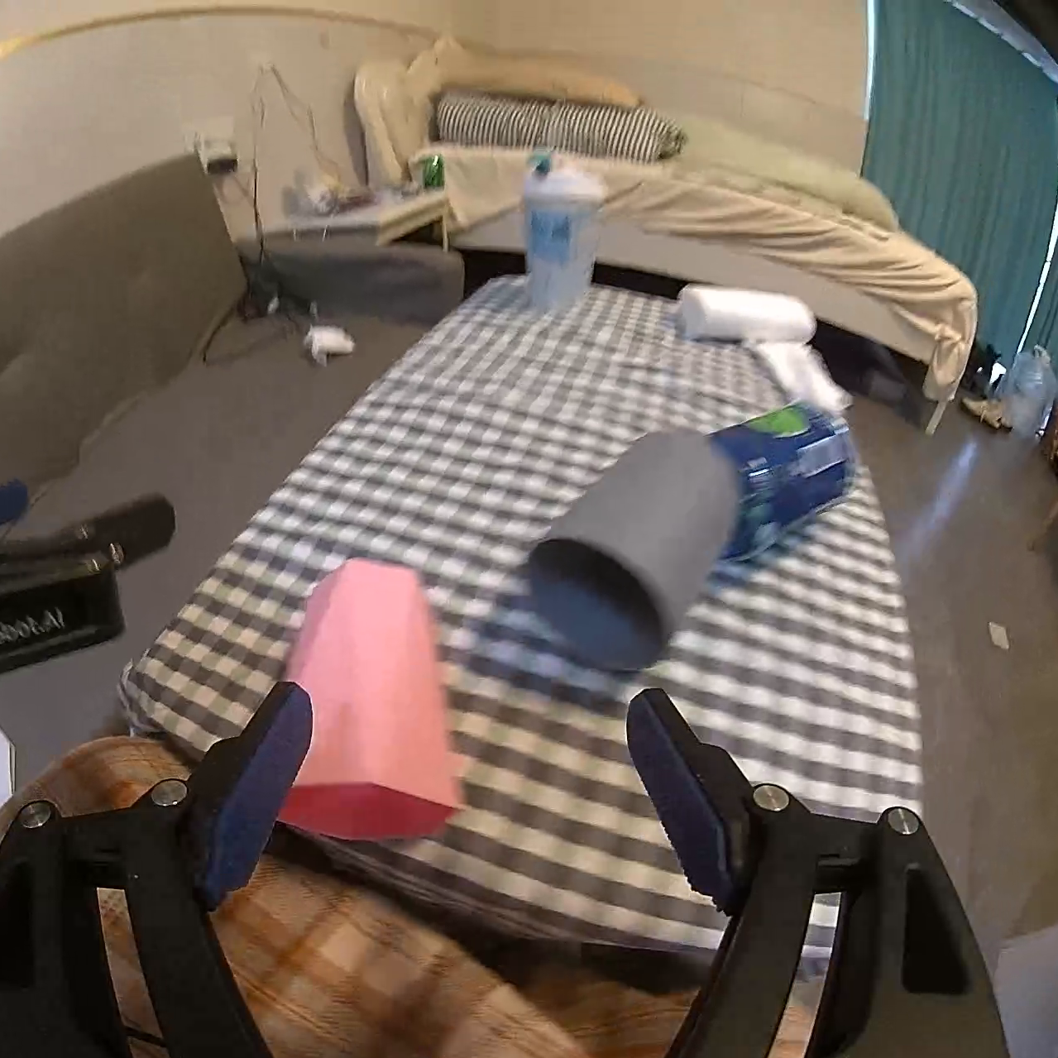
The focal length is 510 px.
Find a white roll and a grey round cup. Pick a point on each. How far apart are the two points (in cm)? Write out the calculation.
White roll: at (708, 311), depth ~ 41.2 cm
Grey round cup: at (620, 602), depth ~ 22.4 cm
Difference across the image ~ 30.3 cm
Depth difference = 41.2 - 22.4 = 18.8 cm
Total distance = sqrt(difference across the image**2 + depth difference**2) = sqrt(30.3**2 + 18.8**2) = 35.7 cm
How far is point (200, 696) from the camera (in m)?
0.210
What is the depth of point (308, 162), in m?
1.143
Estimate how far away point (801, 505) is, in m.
0.225
